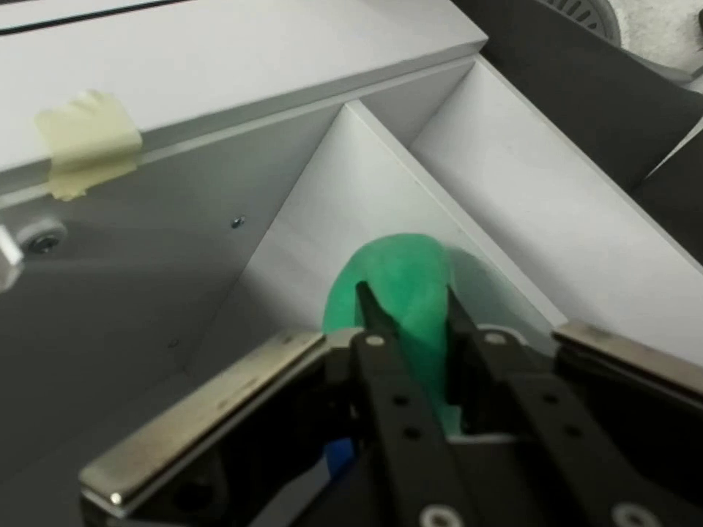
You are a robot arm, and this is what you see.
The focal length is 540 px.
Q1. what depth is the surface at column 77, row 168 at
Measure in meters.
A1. 0.133 meters.

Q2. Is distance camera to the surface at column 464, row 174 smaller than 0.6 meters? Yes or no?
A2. Yes.

